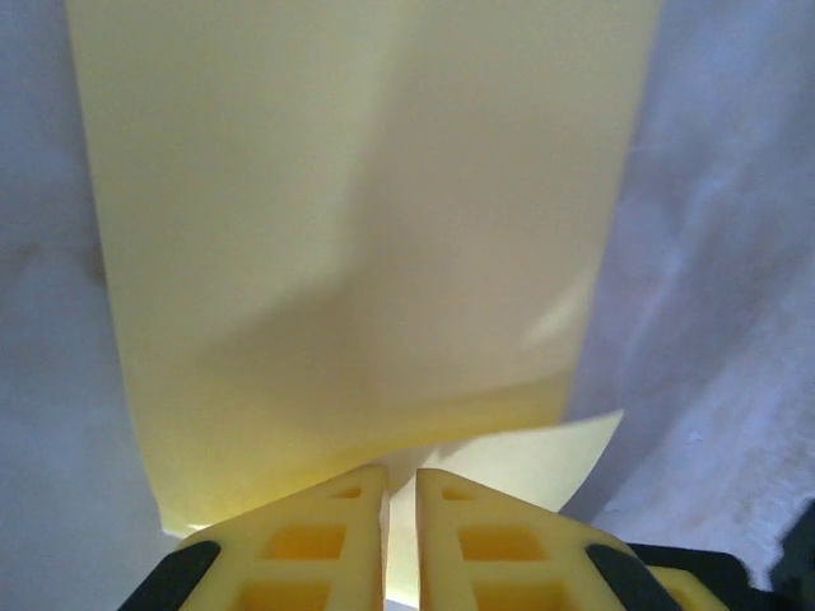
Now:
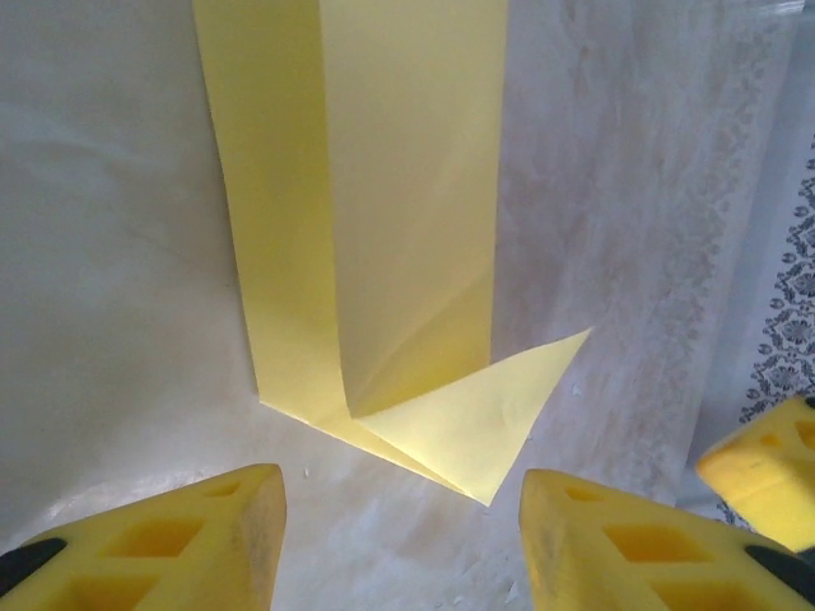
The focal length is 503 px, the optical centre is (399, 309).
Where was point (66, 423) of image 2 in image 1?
out of view
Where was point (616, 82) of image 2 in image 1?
out of view
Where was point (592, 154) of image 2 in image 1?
[741, 96]
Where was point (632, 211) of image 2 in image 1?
[810, 175]
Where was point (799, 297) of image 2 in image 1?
out of view
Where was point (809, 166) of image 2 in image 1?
out of view
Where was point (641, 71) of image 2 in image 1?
out of view
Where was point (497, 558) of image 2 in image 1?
out of view
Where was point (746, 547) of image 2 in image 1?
on the gripper
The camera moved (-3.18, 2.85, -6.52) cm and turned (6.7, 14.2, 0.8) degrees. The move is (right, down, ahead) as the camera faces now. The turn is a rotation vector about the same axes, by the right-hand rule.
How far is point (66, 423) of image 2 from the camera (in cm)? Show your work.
In image 1: out of view, so can't triangulate
Depth by eye ≈ 9.1 cm
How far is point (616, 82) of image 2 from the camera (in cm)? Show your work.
In image 1: out of view, so can't triangulate
Depth by eye ≈ 23.7 cm
